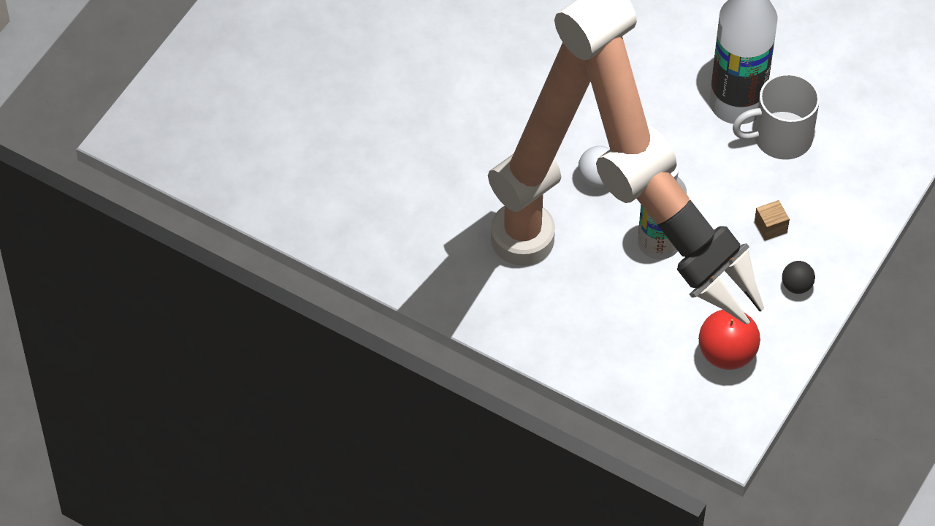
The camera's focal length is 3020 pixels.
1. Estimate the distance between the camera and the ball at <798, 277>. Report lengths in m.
3.89 m.
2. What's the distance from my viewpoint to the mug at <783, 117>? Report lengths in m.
4.07 m.
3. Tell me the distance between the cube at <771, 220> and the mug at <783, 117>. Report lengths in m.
0.19 m.
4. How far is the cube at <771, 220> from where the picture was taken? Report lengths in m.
3.94 m.
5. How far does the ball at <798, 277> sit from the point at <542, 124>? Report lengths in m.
0.45 m.
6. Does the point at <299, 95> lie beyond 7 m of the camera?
No.
